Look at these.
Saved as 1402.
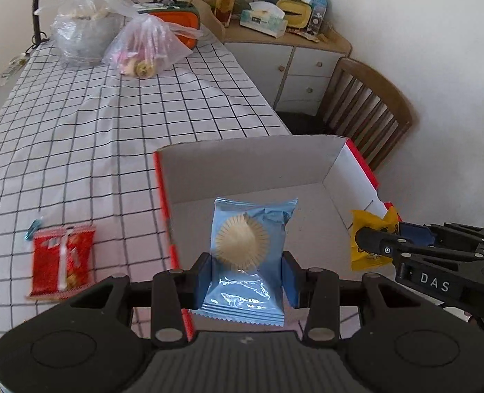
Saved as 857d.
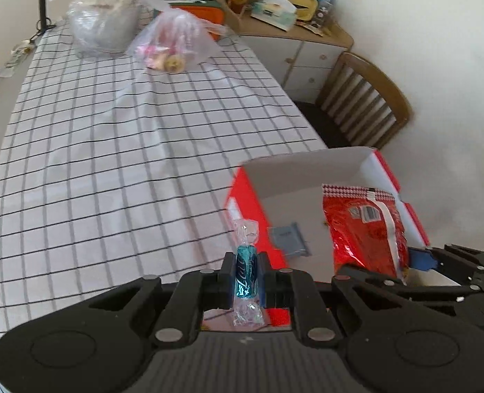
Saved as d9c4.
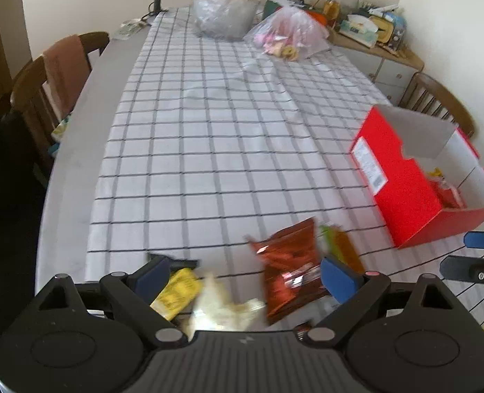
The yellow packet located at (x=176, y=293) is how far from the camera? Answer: ~22.1 centimetres
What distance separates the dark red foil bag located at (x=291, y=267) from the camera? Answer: ~24.6 centimetres
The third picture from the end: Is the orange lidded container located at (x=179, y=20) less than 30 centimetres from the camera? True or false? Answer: false
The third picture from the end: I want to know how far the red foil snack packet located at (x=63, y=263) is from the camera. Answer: ~25.0 centimetres
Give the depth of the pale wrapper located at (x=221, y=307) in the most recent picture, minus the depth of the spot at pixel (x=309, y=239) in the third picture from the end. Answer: -17.1 centimetres
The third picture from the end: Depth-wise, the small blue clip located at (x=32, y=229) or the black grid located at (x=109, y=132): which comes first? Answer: the small blue clip
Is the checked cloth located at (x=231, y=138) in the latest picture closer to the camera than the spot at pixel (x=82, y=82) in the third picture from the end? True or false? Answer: true
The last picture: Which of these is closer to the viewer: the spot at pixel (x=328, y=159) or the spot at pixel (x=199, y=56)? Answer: the spot at pixel (x=328, y=159)
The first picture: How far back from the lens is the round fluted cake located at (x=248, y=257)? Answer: ~13.6 centimetres
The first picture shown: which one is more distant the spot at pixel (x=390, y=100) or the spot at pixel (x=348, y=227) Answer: the spot at pixel (x=390, y=100)
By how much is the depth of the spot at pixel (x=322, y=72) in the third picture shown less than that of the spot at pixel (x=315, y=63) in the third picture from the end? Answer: 29.6 centimetres
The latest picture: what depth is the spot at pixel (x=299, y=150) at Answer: ~42.5 centimetres
